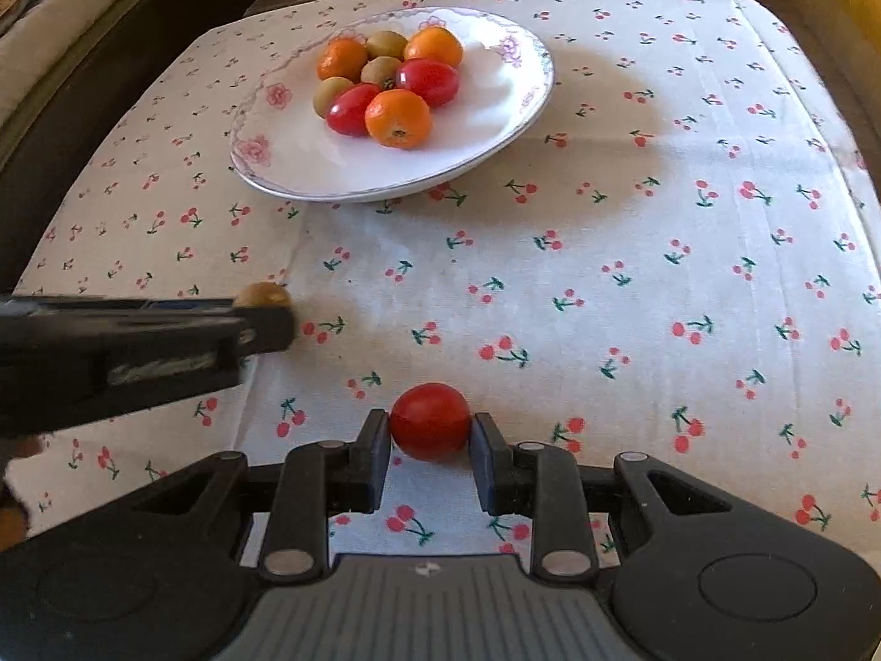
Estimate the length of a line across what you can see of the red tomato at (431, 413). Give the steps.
Actual span ≈ 2.4 cm
Edges: (431, 382), (431, 461)
Apparent span = 461 − 382 = 79 px
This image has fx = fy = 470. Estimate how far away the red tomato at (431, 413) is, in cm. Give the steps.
Distance from the camera = focal length × actual span ÷ apparent span = 470 × 2.4 ÷ 79 = 14.3 cm
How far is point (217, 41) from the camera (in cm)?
39.7
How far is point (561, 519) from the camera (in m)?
0.068
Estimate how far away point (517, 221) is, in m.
0.214
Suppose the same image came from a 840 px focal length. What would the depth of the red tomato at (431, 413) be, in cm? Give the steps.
Distance from the camera = focal length × actual span ÷ apparent span = 840 × 2.4 ÷ 79 = 25.5 cm
